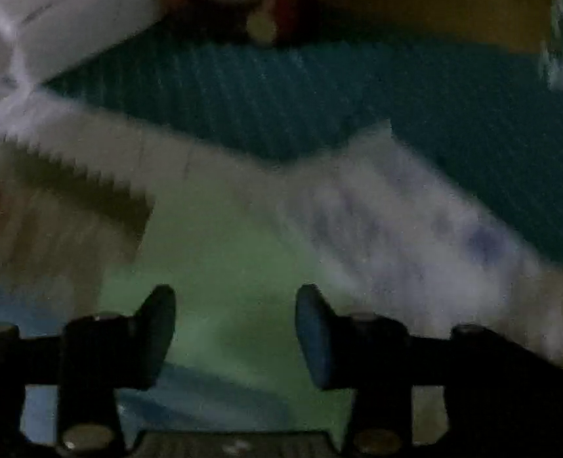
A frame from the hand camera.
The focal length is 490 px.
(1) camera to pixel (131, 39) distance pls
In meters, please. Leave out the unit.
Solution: 0.301
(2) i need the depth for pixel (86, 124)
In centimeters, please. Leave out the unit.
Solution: 25.0
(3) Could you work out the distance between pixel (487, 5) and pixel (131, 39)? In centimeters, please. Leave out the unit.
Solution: 24.1
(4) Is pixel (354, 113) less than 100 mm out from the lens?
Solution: no
